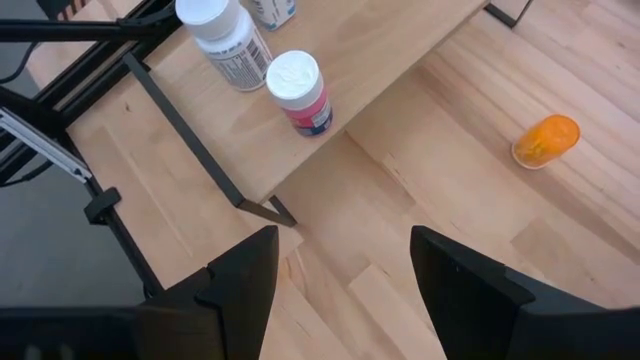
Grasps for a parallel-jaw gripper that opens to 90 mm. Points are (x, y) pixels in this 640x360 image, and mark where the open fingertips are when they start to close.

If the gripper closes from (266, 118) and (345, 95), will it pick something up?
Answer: Yes

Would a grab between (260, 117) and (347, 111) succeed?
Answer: Yes

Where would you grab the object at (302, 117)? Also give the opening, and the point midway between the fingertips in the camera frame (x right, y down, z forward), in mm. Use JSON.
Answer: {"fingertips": [[267, 113], [337, 78]], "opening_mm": 61, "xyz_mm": [-12, -67, 254]}

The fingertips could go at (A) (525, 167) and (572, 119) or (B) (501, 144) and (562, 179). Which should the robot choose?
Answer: A

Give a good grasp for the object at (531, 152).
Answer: [[525, 120], [566, 163]]

